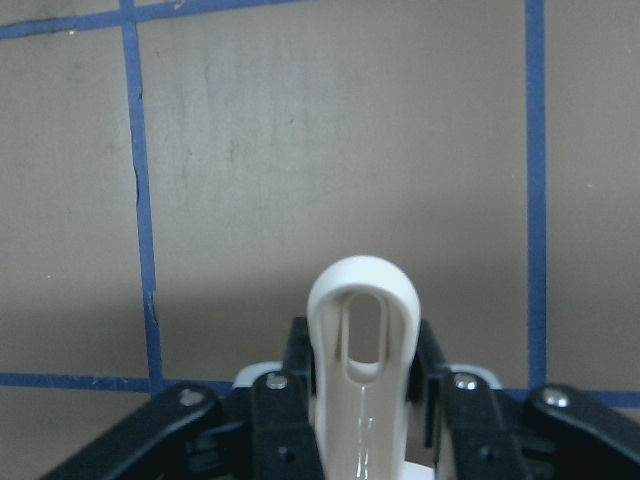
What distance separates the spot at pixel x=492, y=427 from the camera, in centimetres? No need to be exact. Estimated at 9 centimetres.
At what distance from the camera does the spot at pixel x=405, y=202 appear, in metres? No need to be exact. 0.27 metres from the camera.
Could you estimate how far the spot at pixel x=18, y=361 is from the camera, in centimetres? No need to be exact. Looks like 33 centimetres.
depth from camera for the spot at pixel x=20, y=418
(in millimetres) Close to 330 millimetres.
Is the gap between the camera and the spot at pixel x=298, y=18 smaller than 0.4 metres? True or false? True.
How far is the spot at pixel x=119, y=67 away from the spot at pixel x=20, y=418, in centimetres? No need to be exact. Around 26 centimetres, point to point.
